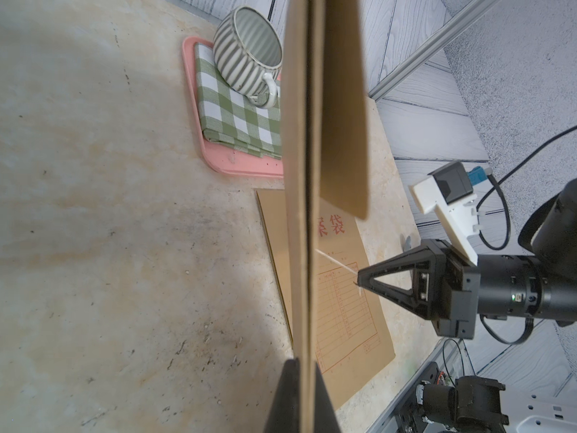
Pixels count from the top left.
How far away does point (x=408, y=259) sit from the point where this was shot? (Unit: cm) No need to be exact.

Roughly 24 centimetres.

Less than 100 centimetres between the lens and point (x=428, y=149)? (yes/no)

yes

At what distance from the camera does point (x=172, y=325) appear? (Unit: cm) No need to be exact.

It's 26 centimetres away.

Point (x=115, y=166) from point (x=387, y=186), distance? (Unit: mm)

They're about 624 millimetres apart.

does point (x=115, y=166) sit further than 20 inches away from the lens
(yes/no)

no

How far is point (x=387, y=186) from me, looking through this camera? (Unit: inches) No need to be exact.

The depth is 27 inches.

